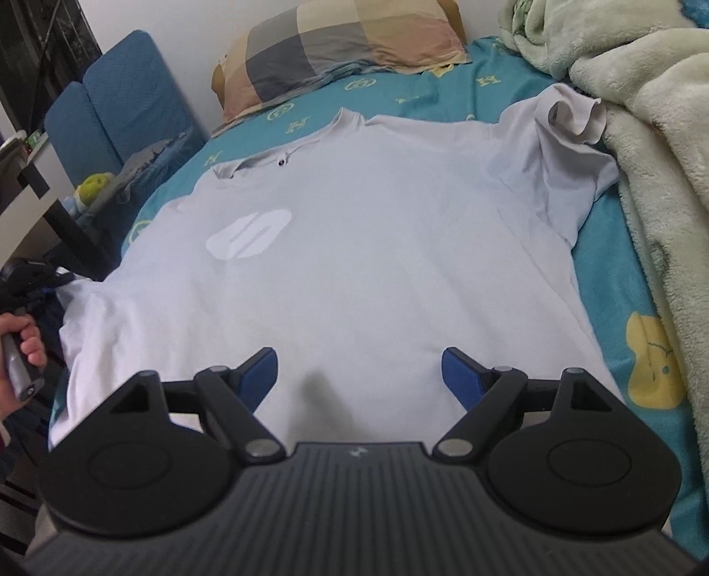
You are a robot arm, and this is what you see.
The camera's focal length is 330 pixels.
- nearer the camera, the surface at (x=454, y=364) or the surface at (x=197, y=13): surface at (x=454, y=364)
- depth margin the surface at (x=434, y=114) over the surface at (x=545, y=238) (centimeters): 23.5
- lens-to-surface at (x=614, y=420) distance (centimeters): 5.3
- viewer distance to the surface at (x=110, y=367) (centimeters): 23.9
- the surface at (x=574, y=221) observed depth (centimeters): 22.0
